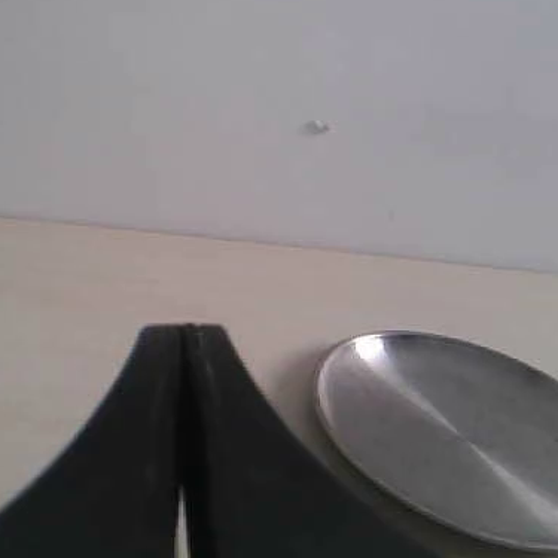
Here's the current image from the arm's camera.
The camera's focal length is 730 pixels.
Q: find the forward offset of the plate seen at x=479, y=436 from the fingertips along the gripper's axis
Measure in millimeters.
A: 284 mm.
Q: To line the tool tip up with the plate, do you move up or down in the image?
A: Down.
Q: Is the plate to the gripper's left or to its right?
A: Right.
